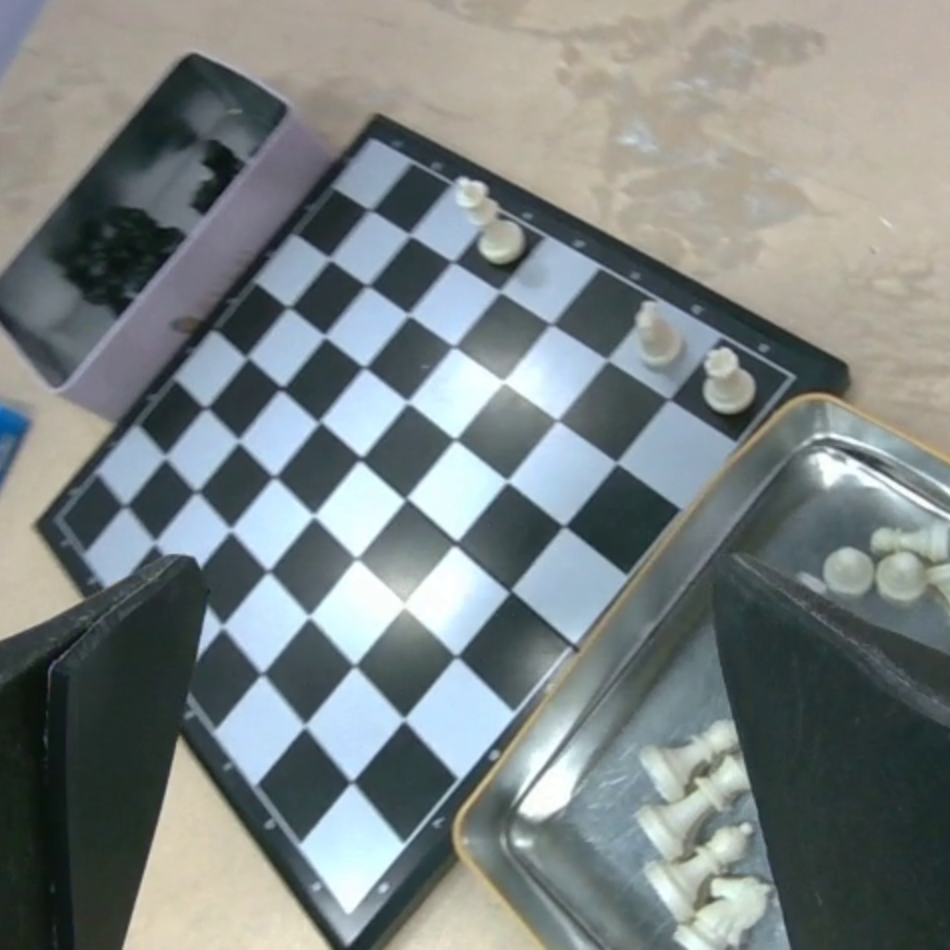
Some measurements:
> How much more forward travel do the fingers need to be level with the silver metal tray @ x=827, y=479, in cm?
11.4 cm
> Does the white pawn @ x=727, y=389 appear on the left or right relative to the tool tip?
Right
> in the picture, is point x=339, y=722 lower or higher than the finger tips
Lower
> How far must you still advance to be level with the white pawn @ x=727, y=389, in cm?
14.2 cm
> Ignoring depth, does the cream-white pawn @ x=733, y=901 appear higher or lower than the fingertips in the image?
Lower
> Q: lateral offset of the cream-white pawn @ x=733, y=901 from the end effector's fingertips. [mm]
Right: 87 mm
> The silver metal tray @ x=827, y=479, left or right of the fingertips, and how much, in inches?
Right: 5.2 in
